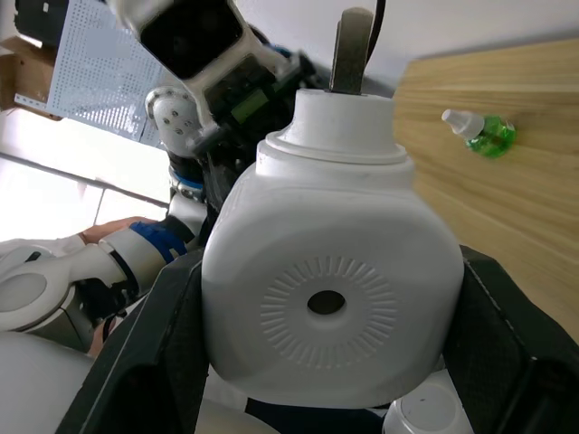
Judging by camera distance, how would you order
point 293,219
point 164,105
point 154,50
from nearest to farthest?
point 293,219, point 154,50, point 164,105

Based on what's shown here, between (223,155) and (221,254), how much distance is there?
0.125 meters

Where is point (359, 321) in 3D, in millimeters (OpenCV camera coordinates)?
(15, 23, 78)

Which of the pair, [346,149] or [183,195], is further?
[183,195]

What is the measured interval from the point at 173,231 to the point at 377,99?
0.309 meters

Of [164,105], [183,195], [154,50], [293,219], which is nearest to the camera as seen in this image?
[293,219]

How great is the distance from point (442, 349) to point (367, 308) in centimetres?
2.5

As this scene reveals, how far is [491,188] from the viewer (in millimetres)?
386

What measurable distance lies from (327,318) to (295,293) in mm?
11

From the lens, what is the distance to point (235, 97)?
176mm

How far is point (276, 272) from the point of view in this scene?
0.236 feet

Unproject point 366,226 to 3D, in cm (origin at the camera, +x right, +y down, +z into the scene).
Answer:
(1.5, 0.2, 6.9)

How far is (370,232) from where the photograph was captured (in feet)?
0.228

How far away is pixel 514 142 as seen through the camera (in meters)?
0.374

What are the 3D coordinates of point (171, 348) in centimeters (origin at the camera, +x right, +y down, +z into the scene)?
(-2.1, 2.3, 6.2)

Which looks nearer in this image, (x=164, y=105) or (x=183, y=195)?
(x=164, y=105)

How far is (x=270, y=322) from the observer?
7.8 centimetres

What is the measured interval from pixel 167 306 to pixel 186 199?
0.966ft

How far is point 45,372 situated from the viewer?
0.214 m

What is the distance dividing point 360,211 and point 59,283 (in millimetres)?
280

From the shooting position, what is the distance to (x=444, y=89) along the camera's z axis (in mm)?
528

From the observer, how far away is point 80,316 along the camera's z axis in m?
0.271

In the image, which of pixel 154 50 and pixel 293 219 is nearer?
pixel 293 219
